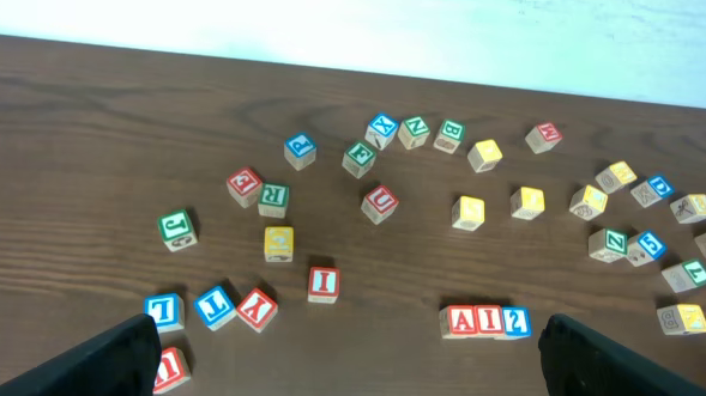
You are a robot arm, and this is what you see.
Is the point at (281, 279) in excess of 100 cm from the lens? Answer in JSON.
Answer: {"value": false}
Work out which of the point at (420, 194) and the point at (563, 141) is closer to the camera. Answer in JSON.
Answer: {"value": "point at (420, 194)"}
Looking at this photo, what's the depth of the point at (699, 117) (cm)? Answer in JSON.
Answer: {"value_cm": 66.1}
